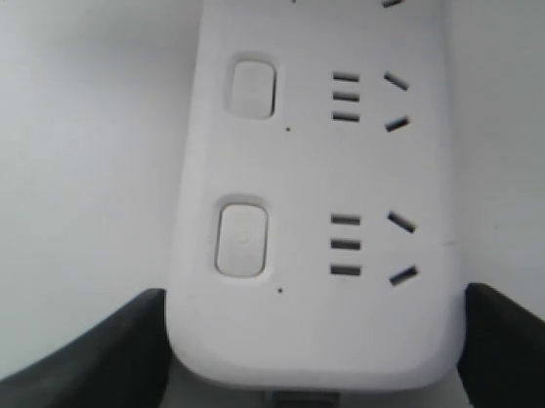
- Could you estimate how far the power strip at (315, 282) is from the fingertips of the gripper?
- 1.7 cm
